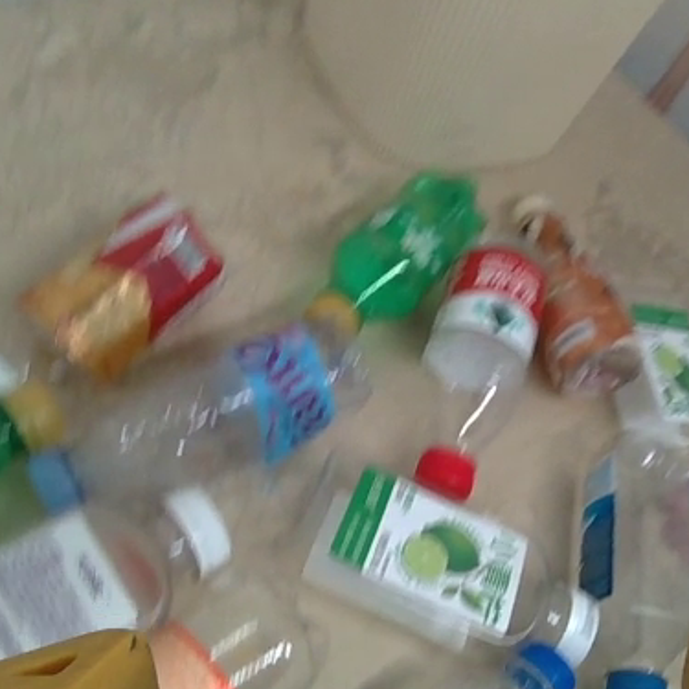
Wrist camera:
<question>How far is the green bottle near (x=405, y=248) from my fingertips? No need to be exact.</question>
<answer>35 centimetres</answer>
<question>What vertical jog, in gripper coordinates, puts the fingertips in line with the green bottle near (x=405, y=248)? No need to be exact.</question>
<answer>4 centimetres down</answer>
